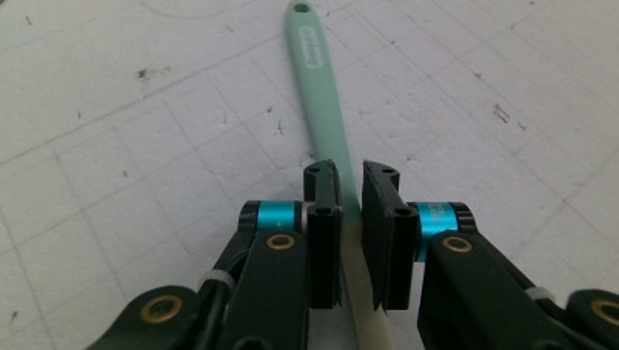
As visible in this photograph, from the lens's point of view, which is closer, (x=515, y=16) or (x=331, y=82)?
(x=331, y=82)

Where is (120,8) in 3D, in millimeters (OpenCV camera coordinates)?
(-84, -74, 149)

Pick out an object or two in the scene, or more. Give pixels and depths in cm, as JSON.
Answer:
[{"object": "spatula", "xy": [321, 88], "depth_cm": 13.3}]

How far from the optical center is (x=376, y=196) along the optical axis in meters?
0.082

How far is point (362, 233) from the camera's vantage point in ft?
0.305

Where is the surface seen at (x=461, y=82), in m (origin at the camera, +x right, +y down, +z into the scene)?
(0.066, -0.040, 0.144)

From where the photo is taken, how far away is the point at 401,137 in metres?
0.129

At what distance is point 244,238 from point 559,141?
0.134 metres

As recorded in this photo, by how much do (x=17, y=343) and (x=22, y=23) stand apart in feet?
0.415

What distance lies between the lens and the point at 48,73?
0.430ft

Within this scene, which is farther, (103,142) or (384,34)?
(384,34)

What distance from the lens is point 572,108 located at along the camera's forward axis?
14.3 centimetres

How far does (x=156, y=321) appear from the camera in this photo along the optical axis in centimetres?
5.1

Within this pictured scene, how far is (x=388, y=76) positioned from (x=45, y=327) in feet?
0.476

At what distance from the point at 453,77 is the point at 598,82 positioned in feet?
0.231

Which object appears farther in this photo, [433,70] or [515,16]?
[515,16]

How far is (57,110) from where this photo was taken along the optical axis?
124 mm

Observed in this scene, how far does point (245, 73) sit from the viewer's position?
138 mm
